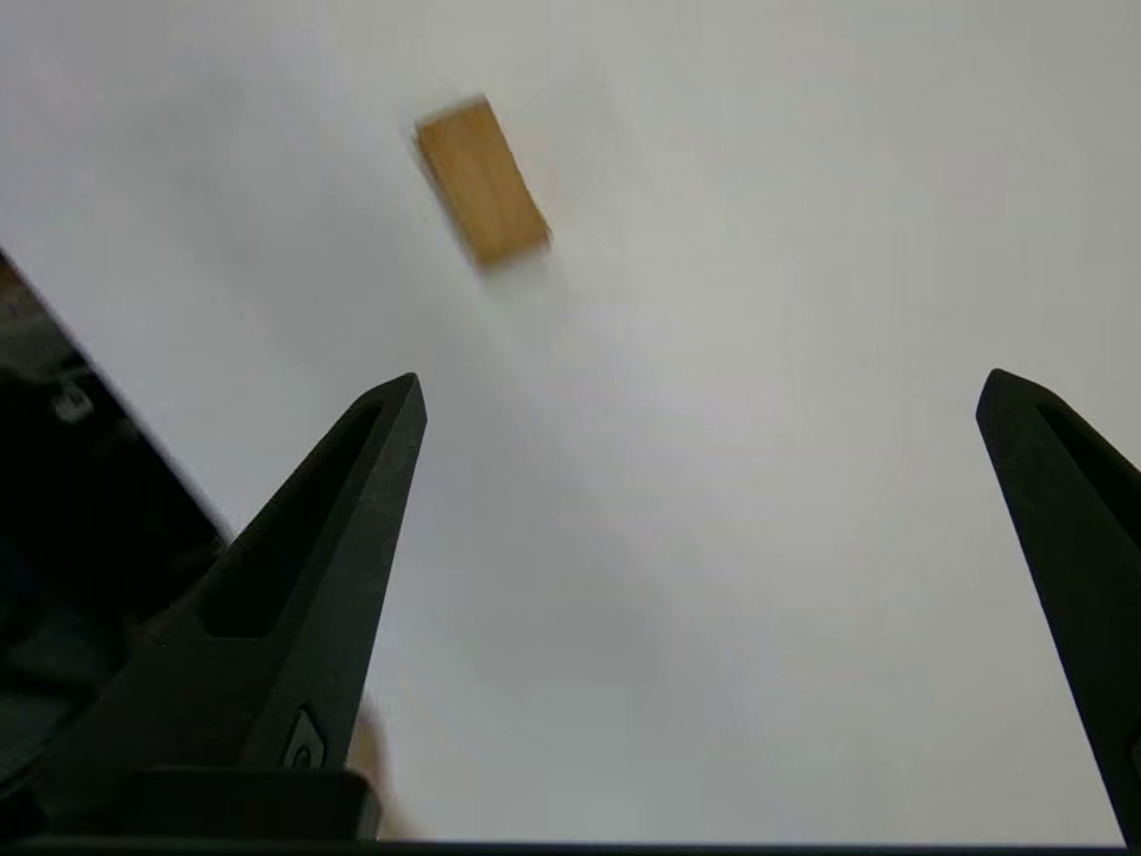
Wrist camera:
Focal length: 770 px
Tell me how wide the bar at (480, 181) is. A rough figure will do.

4 centimeters

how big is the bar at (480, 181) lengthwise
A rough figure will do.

7 centimeters

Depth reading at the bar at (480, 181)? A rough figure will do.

32 centimeters

